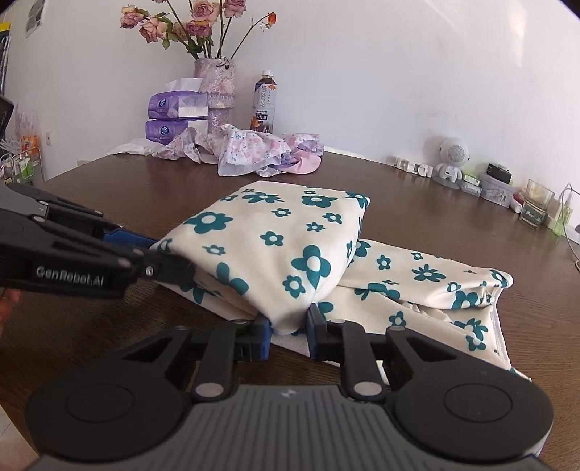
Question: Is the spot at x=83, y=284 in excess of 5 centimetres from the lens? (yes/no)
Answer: yes

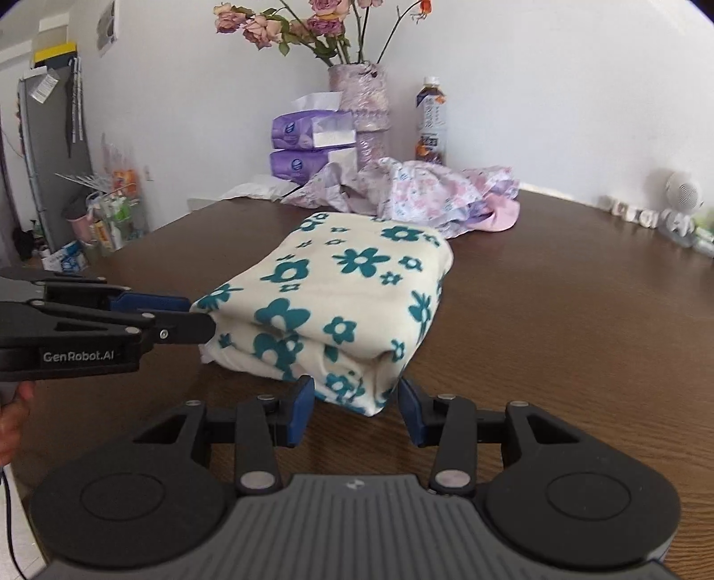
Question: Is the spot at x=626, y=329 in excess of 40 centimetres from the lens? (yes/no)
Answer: no

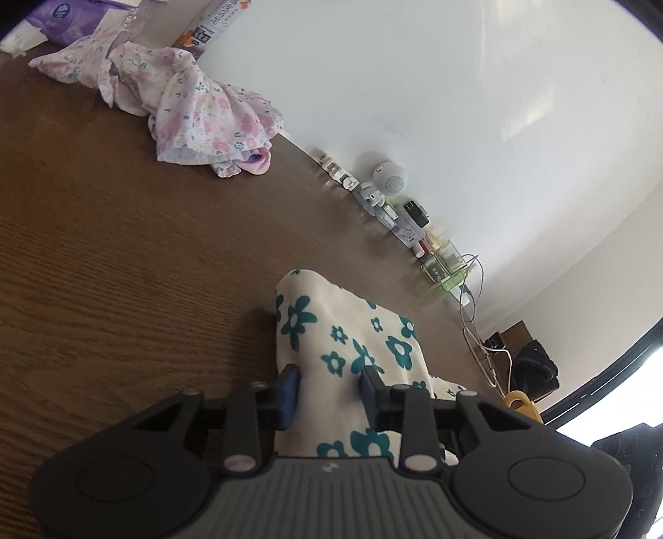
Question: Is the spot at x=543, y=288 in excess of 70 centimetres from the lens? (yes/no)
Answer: yes

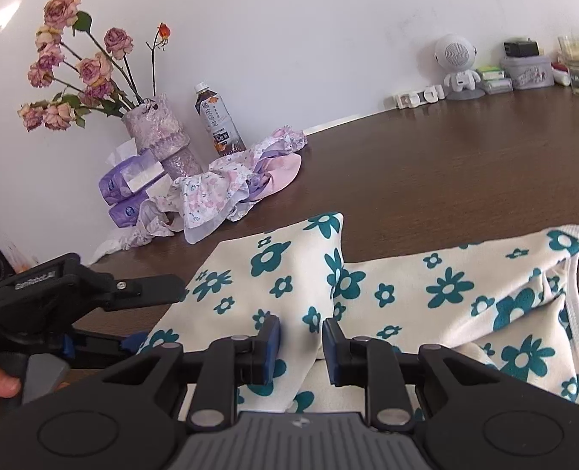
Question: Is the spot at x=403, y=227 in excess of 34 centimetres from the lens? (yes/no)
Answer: no

